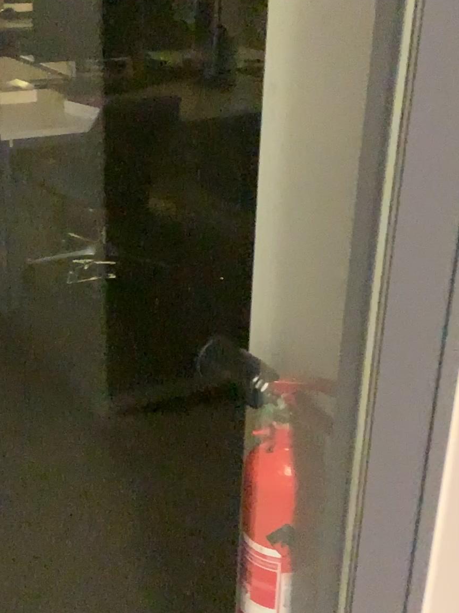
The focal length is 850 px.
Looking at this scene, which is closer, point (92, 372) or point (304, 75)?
point (304, 75)

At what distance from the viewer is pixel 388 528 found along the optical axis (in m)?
0.98

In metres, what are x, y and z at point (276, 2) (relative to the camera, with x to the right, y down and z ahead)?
(0.06, -0.38, 1.06)

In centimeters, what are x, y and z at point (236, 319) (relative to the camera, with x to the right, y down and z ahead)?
(3, 5, 354)

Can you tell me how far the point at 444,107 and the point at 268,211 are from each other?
41cm

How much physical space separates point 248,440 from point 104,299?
2.51m

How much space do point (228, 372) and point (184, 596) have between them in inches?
44.7

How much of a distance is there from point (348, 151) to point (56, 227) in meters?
3.03

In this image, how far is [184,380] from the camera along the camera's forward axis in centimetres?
304

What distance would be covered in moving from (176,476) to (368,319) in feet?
5.78

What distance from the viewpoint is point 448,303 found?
2.94 ft

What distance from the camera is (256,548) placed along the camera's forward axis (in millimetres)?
1158

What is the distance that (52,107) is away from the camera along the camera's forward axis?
3.91 meters

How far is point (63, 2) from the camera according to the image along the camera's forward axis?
378 cm

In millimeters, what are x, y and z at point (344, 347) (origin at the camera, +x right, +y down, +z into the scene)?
(117, 42, 879)

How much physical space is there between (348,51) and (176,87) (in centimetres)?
346

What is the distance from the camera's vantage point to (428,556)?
1045 mm

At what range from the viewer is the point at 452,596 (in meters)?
1.03

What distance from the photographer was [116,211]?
3.55m
